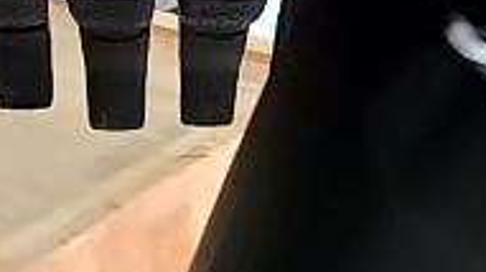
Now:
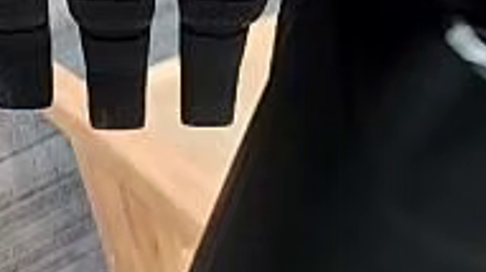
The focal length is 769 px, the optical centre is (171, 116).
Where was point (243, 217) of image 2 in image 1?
on the gripper
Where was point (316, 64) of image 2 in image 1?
on the gripper
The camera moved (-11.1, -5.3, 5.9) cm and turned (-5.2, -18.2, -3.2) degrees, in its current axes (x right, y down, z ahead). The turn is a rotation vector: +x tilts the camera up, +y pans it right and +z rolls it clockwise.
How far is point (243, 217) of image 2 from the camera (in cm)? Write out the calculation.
Same point in image 1: it moves with the camera, so can't triangulate
Depth by eye: about 8.1 cm
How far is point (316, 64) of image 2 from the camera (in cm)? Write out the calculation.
Same point in image 1: it moves with the camera, so can't triangulate
Depth by eye: about 7.2 cm
